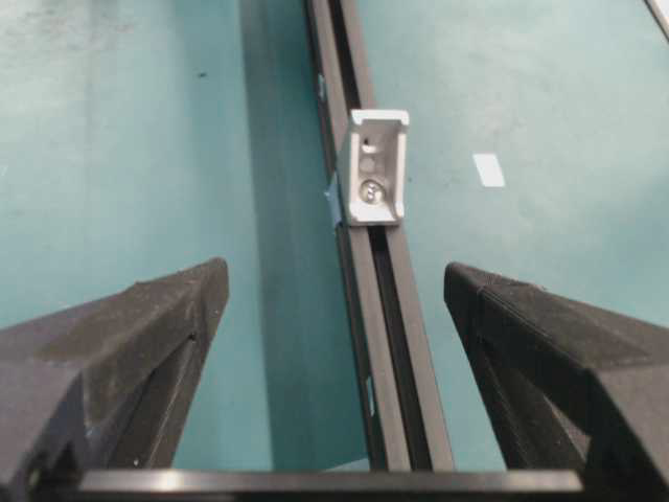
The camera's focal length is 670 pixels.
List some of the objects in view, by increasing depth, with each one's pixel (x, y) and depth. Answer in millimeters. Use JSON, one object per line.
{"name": "black aluminum extrusion rail", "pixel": [405, 419], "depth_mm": 189}
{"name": "silver metal corner bracket", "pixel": [371, 157], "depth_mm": 228}
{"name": "white rectangular sticker", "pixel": [489, 170], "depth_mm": 293}

